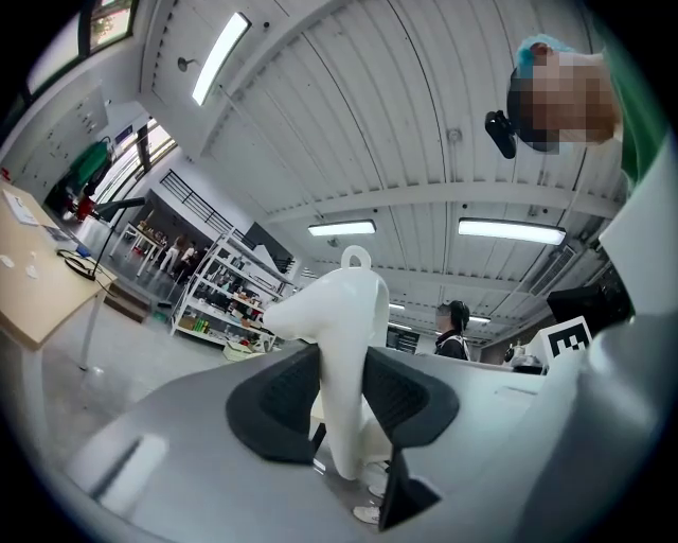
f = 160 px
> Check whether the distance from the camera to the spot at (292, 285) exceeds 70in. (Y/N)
Y.
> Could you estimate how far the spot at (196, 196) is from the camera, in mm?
Approximately 5217mm.
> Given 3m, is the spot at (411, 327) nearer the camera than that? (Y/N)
N.
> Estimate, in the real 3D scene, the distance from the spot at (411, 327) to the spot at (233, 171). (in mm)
Approximately 6938mm.
